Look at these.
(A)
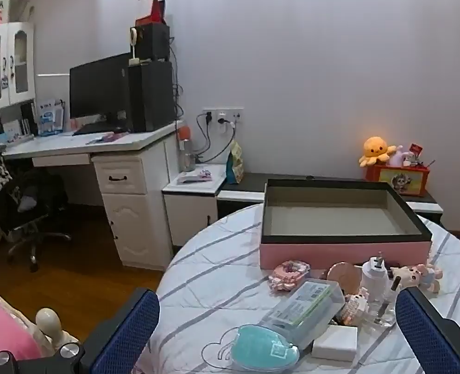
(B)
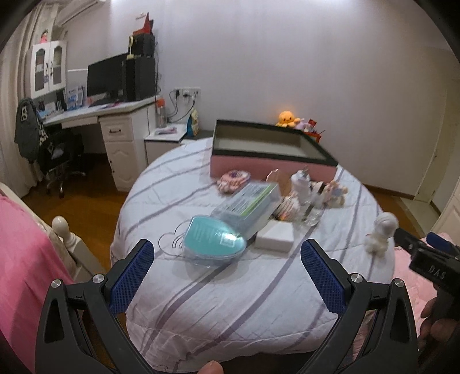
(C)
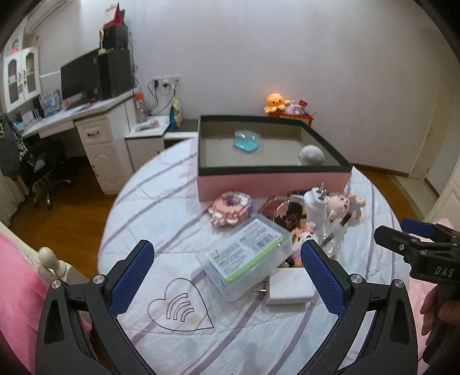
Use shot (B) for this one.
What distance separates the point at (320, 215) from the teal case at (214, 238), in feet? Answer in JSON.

{"estimate_ft": 0.7}

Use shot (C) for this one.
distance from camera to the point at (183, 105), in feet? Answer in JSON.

{"estimate_ft": 4.4}

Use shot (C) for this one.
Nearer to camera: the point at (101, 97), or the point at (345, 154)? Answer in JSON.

{"estimate": "point at (101, 97)"}

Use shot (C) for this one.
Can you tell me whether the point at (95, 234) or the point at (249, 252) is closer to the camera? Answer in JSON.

{"estimate": "point at (249, 252)"}

